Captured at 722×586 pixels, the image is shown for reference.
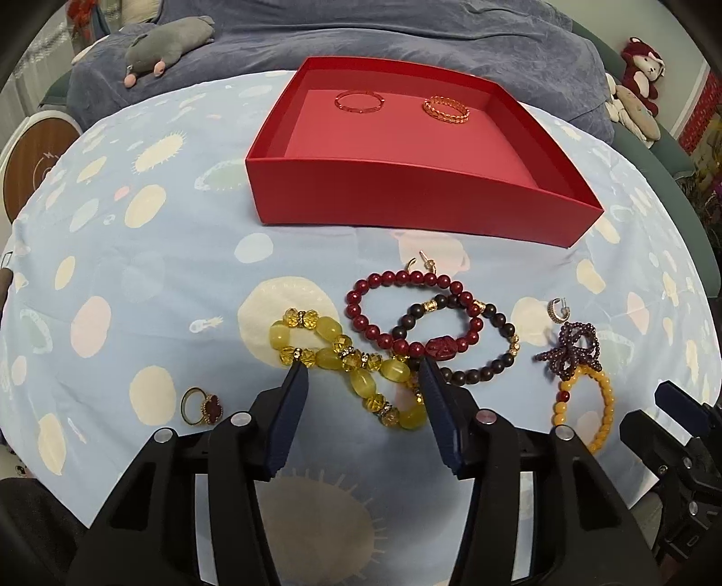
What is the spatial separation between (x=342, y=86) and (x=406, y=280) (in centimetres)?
27.7

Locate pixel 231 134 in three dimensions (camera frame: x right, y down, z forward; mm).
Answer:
(-126, -154, 216)

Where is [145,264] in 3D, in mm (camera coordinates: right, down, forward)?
(-145, -19, 145)

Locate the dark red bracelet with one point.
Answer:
(406,310)

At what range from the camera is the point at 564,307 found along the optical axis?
0.513 feet

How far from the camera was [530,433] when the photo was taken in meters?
0.069

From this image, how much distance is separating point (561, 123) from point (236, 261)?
0.581 metres

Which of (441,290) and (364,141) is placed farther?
(364,141)

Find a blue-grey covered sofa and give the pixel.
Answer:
(315, 35)

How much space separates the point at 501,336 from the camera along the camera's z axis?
0.471 feet

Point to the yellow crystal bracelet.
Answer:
(347, 360)

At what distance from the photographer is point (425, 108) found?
26.1cm

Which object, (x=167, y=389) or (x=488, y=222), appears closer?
(x=167, y=389)

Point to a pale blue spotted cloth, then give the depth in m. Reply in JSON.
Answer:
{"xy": [135, 252], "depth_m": 0.148}

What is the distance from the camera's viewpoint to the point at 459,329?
14.4 cm

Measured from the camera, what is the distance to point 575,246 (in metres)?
0.185

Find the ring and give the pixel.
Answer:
(201, 404)

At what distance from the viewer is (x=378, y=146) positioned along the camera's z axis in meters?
0.215

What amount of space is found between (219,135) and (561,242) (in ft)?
1.057

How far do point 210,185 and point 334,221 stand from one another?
0.109 meters

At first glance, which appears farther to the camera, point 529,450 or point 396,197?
point 396,197

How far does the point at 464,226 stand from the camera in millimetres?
167
